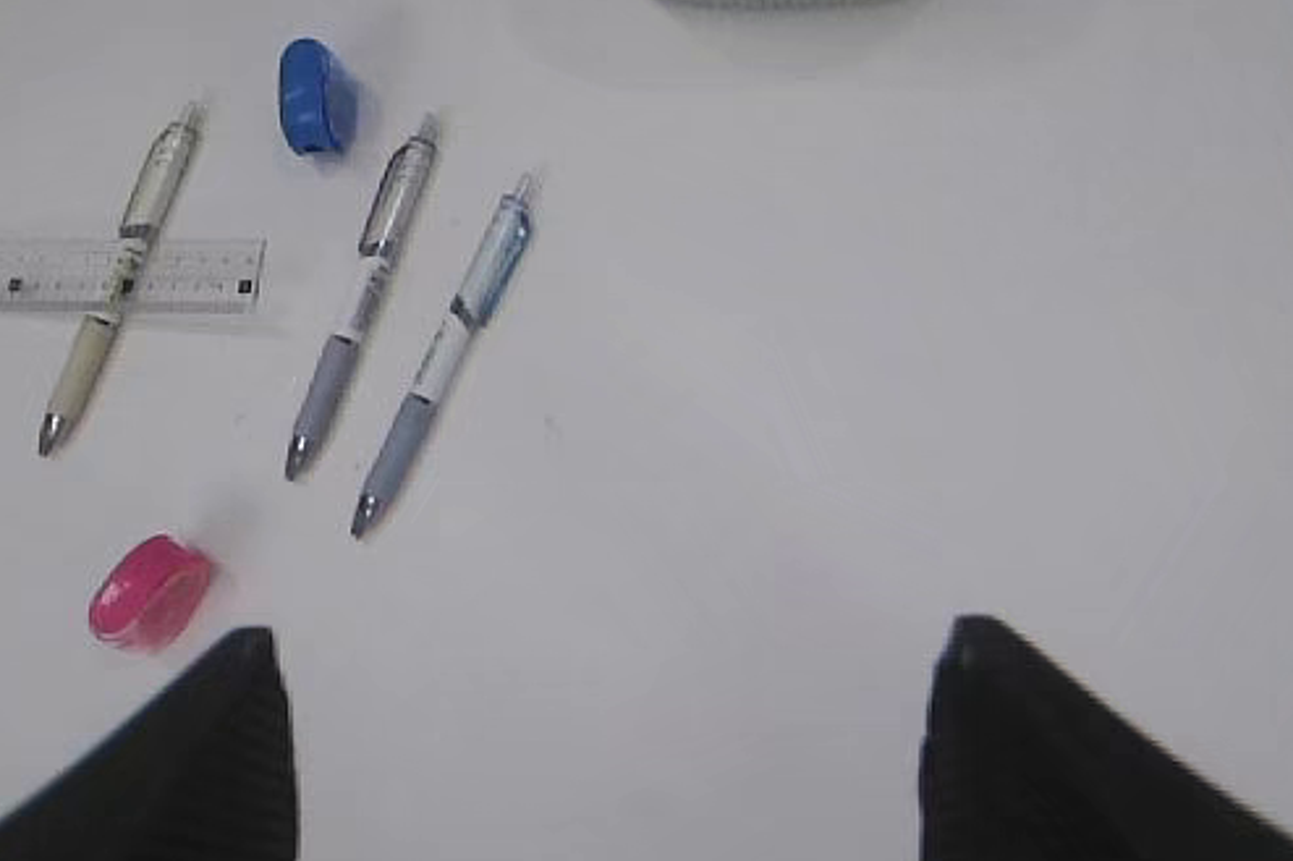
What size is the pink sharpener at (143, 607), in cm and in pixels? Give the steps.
Physical span ≈ 4.0 cm
Edges: (116, 648), (184, 546)
Apparent span = √((184 − 116)² + (648 − 546)²) = 123 px
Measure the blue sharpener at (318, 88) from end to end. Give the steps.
Physical span ≈ 4.4 cm
Edges: (318, 40), (318, 158)
Apparent span = 158 − 40 = 118 px
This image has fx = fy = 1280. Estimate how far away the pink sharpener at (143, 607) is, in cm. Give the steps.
Distance = focal length × physical span ÷ apparent span = 1280 × 4.0 ÷ 123 = 41.6 cm
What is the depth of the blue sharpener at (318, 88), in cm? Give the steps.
Distance = focal length × physical span ÷ apparent span = 1280 × 4.4 ÷ 118 = 47.7 cm
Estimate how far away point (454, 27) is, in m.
0.515
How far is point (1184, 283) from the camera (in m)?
0.450
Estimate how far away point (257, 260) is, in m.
0.497
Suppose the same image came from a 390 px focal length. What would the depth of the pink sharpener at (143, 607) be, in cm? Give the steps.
Distance = focal length × physical span ÷ apparent span = 390 × 4.0 ÷ 123 = 12.7 cm
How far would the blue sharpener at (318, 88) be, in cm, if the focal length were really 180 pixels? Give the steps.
Distance = focal length × physical span ÷ apparent span = 180 × 4.4 ÷ 118 = 6.7 cm
